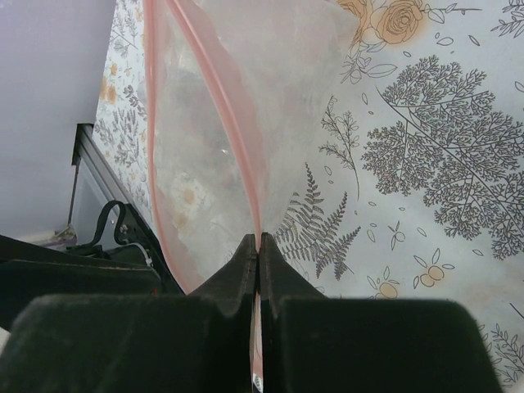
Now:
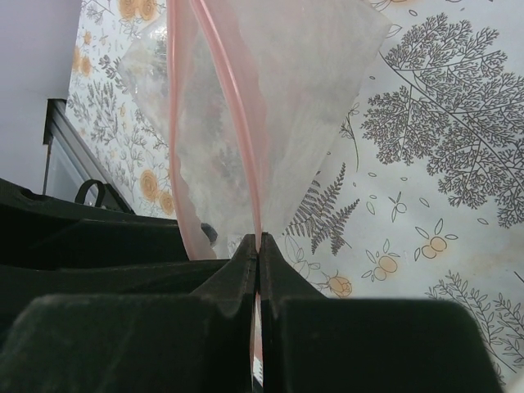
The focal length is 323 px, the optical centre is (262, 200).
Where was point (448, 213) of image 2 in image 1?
[444, 243]
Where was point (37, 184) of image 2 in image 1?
[64, 201]
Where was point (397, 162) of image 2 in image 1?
[395, 193]
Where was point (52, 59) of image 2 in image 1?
[82, 88]
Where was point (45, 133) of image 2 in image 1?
[74, 155]
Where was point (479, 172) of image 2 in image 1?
[473, 205]
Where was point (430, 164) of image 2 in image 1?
[426, 196]
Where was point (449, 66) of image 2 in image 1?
[441, 104]
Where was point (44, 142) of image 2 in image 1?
[73, 163]
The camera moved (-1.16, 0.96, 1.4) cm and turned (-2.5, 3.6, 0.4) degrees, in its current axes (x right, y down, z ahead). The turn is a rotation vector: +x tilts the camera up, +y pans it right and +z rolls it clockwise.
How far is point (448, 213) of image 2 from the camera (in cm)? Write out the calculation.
Match in image 1: (444, 243)
Lens distortion: small
With the camera's turn undone = (444, 243) rotated by (2.5, -3.6, -0.4) degrees = (418, 226)
Parallax in x = 418 - 448 = -30 px
Pixels from centre = 418 - 262 = 156 px
Depth = (focal length * move right - pixels from centre * move ahead) / parallax = (323 * (-1.16) - 156 * 1.4) / (-30) = (-374.68 - 218.4) / (-30) = -593.08 / (-30) = 19.8 cm
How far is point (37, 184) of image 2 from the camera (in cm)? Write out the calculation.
Match in image 1: (64, 201)
Lens distortion: small
With the camera's turn undone = (64, 201) rotated by (2.5, -3.6, -0.4) degrees = (35, 188)
Parallax in y = 188 - 184 = 4 px, too small to triangulate
Depth by eye ~ 63.9 cm
